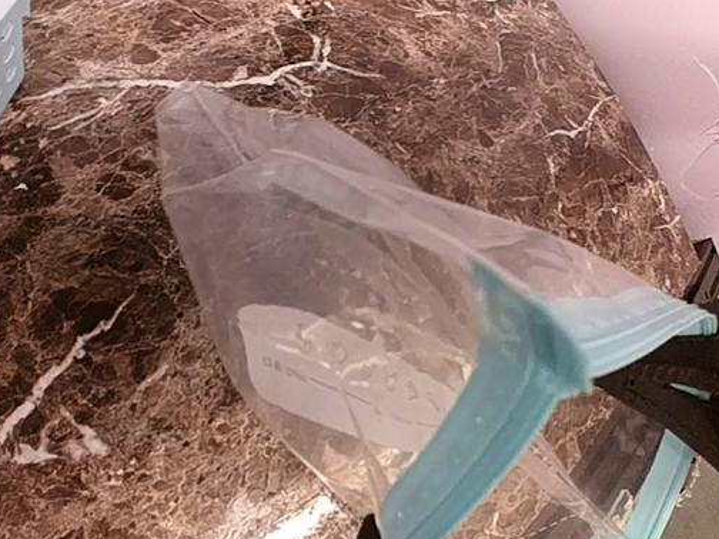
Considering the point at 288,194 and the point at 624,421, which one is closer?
the point at 288,194

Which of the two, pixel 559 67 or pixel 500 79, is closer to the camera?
pixel 500 79

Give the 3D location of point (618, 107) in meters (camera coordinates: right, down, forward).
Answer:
(0.306, -0.194, 0.504)

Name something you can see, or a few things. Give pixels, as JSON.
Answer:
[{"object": "light-blue zipper", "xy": [507, 414]}]

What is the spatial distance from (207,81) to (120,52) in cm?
5.5

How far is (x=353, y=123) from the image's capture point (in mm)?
298

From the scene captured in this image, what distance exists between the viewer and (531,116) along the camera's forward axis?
399 mm

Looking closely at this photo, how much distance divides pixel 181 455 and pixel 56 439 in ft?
0.189

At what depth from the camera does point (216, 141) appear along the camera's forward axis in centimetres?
24.6

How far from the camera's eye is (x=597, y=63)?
1.841 feet

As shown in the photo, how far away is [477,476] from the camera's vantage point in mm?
78

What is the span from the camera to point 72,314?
192 millimetres

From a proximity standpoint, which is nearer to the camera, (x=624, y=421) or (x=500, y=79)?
(x=624, y=421)

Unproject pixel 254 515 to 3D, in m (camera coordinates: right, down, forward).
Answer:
(-0.050, 0.114, 0.205)

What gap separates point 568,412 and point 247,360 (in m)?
0.233

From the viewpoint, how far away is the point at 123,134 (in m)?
0.225

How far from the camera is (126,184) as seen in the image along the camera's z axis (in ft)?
0.721

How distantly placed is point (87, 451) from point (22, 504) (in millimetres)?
40
